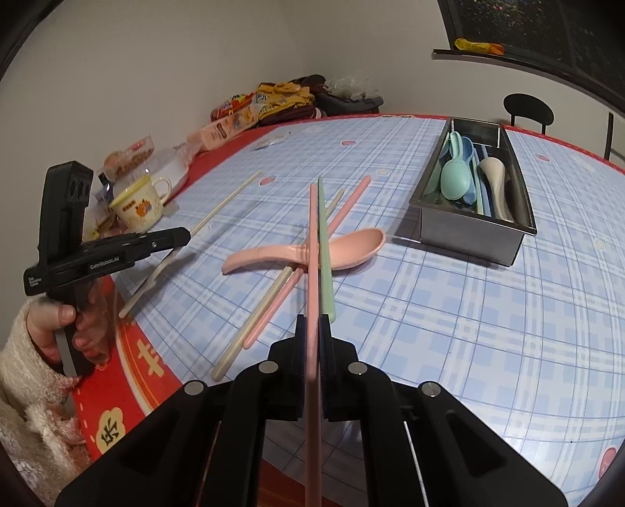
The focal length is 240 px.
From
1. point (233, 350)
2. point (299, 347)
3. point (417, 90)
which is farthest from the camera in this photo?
point (417, 90)

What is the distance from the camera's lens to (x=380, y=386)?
0.223ft

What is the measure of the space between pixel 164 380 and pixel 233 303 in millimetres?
90

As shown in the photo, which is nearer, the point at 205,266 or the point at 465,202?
the point at 465,202

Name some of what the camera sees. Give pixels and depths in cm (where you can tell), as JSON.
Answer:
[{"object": "green chopstick", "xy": [324, 242], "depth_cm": 17.0}, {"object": "cream mug", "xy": [136, 206], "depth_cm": 33.3}, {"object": "black chair", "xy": [527, 109]}, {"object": "loose beige chopstick", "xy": [236, 349], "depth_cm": 15.3}, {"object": "steel utensil box", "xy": [468, 230], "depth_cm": 14.1}, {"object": "pink spoon", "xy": [351, 243], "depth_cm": 18.1}]

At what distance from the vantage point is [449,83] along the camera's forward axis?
2.538 feet

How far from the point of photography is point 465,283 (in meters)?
0.142

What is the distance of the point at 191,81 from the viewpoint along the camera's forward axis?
2.105 ft

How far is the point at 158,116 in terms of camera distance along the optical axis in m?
0.598

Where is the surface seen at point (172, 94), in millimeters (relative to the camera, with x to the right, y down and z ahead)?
(-502, -598, 604)

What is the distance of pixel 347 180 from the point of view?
0.284 m

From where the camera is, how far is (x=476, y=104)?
30.20 inches

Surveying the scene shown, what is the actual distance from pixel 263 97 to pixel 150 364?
109.0cm

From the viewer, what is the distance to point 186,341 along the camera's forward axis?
172 mm

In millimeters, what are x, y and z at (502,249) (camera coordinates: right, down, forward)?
(136, -7, 130)

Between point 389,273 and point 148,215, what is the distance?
16.04 inches

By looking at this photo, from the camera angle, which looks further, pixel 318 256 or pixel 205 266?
pixel 205 266

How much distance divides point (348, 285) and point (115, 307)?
0.983ft
